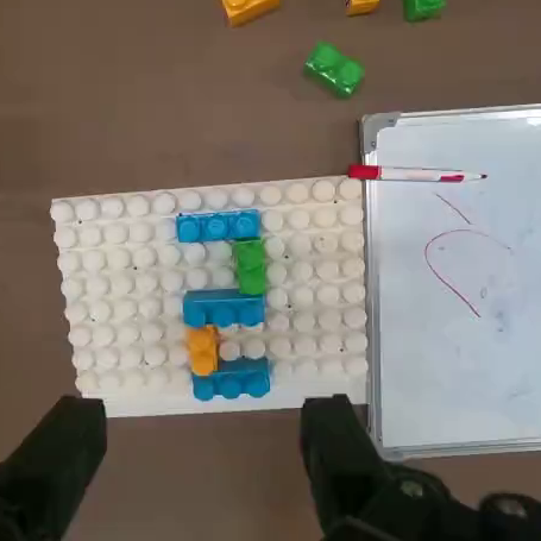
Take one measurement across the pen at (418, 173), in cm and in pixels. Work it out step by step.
True size ≈ 16.7 cm
Opposite edges: (347, 171), (486, 176)
Size in the image = sqrt((486 - 347)^2 + (176 - 171)^2) = 139 px
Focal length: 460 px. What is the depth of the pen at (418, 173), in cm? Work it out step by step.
Depth = focal length * true size / size in the image = 460 * 16.7 / 139 = 55.3 cm
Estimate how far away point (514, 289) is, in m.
0.565
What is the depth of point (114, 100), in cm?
56.6
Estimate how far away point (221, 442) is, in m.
0.631
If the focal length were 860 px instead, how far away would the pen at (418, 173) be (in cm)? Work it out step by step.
Depth = focal length * true size / size in the image = 860 * 16.7 / 139 = 103.3 cm
